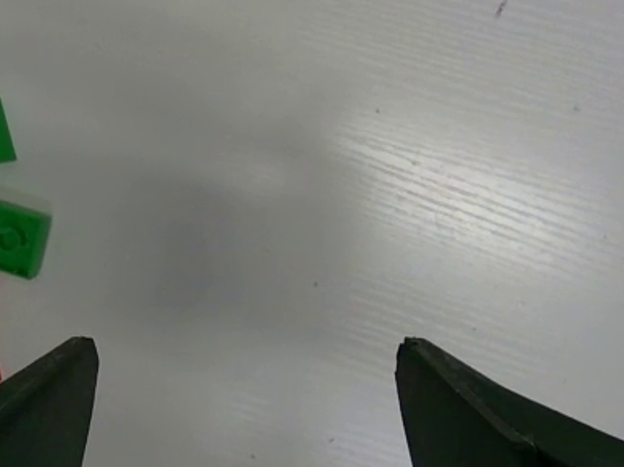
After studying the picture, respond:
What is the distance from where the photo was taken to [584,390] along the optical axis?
0.319 m

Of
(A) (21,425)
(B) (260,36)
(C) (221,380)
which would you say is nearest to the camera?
(A) (21,425)

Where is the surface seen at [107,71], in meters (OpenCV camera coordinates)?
(-0.097, -0.077, 0.296)

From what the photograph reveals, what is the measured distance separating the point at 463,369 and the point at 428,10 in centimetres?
21.7

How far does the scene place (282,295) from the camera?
1.021 feet

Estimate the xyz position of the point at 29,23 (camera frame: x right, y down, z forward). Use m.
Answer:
(-0.134, -0.100, 0.293)

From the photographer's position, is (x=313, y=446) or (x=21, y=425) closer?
(x=21, y=425)

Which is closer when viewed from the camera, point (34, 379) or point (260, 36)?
point (34, 379)

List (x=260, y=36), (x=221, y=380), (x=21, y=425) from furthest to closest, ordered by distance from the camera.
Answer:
1. (x=221, y=380)
2. (x=260, y=36)
3. (x=21, y=425)

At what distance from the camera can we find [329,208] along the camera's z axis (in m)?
0.306

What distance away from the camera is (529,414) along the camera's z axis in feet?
0.316

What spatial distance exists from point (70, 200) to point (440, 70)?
187 mm

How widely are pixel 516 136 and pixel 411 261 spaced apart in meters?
0.075

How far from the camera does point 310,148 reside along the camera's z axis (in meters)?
0.302

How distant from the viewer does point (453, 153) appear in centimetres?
30.3

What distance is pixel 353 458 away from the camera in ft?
1.059

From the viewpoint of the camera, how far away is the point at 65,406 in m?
0.118

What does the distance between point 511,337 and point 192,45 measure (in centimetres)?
20.7

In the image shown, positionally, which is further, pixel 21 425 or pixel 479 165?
pixel 479 165

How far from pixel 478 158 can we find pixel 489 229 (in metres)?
0.034

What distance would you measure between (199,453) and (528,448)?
0.269 meters

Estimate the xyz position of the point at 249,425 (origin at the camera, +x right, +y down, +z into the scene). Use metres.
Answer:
(-0.032, 0.099, 0.320)

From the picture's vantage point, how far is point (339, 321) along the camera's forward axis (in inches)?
12.33
